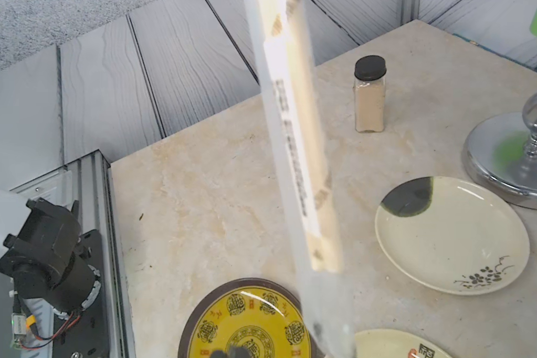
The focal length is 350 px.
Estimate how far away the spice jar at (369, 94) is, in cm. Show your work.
True span ≈ 11.1 cm
Opposite edges: (368, 132), (371, 55)
Span in pixels = sqrt((371 - 368)^2 + (132 - 55)^2) = 77 px
Distance from the camera = focal length * true span / span in pixels = 350 * 11.1 / 77 = 50.5 cm
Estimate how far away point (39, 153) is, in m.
0.678
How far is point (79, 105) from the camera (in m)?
0.650
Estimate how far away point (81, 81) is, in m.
0.627
